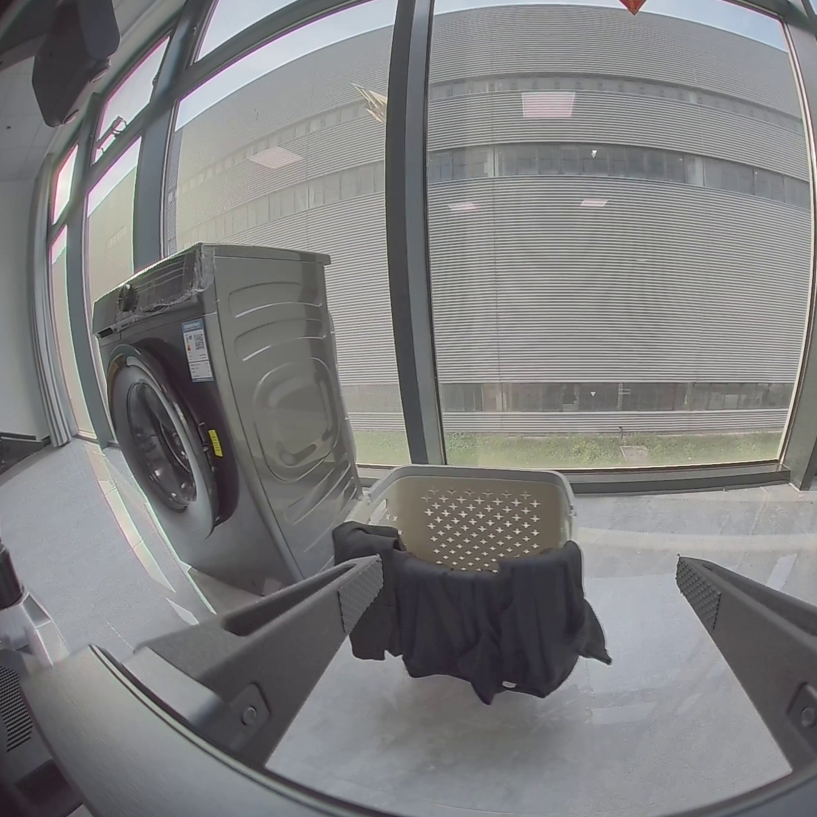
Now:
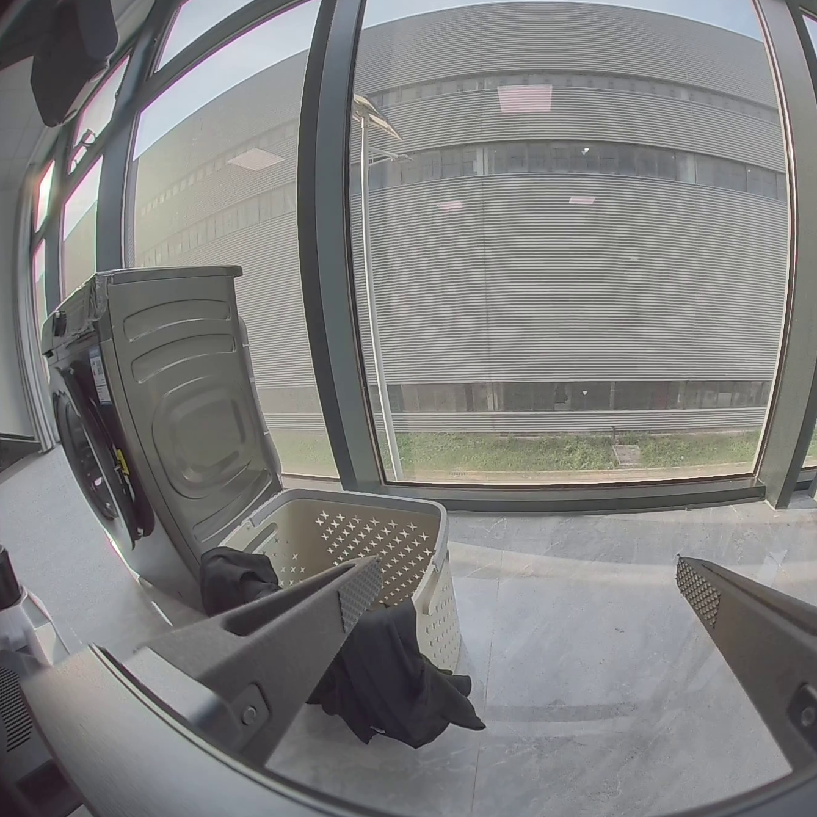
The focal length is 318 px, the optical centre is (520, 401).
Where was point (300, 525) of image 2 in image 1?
[407, 501]
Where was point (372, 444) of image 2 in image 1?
[439, 433]
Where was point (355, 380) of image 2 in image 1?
[429, 370]
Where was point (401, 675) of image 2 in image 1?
[569, 609]
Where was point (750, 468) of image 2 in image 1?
[775, 455]
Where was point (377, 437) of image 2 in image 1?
[439, 427]
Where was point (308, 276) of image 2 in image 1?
[395, 269]
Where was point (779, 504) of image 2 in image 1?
[802, 486]
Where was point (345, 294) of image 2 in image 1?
[423, 288]
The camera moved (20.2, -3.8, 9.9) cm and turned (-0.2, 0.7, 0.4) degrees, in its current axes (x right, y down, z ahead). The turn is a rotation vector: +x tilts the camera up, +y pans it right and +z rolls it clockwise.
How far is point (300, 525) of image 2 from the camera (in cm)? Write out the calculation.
In image 1: (407, 501)
Lens distortion: too large to triangulate
Depth by eye ≈ 55.0 cm
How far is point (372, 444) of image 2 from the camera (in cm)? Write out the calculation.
In image 1: (439, 433)
Lens distortion: too large to triangulate
Depth by eye ≈ 103.4 cm
